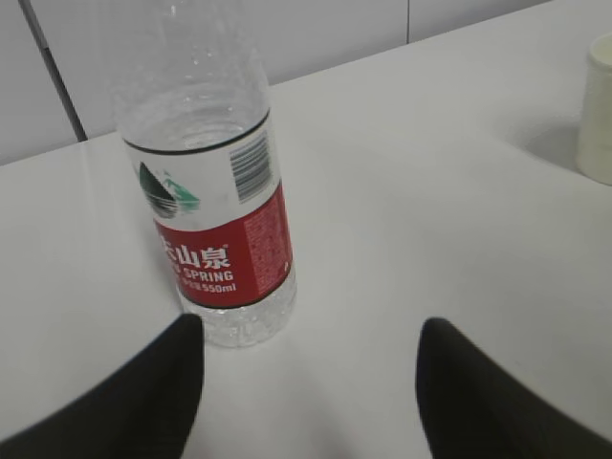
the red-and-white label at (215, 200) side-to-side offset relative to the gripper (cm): left by 3.8
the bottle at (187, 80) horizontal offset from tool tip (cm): left by 4.6
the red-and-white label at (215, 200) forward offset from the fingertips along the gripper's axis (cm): 7.3
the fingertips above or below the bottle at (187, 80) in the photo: below
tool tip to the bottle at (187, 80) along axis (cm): 7.6
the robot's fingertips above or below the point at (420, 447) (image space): above
